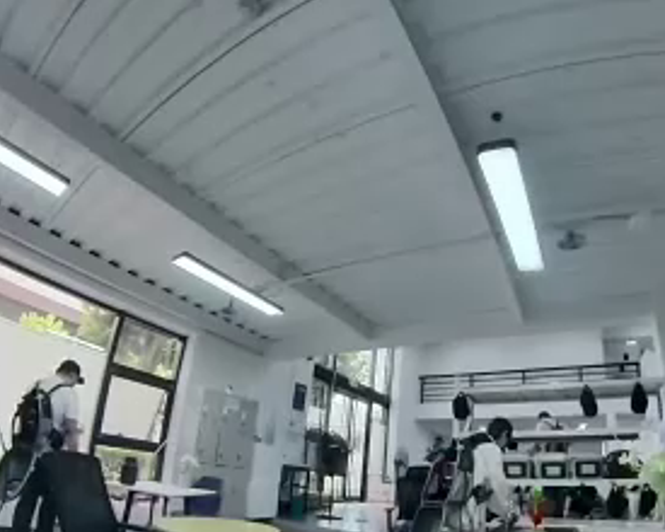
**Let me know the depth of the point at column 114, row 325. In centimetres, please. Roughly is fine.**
around 430 centimetres

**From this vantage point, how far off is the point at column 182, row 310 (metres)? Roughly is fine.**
around 4.71 metres

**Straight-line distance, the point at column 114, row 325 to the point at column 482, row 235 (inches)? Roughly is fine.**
around 165 inches

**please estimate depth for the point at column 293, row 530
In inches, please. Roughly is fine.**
around 146 inches

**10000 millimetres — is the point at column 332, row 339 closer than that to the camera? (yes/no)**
yes

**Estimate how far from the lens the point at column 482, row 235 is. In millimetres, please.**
around 2815 millimetres

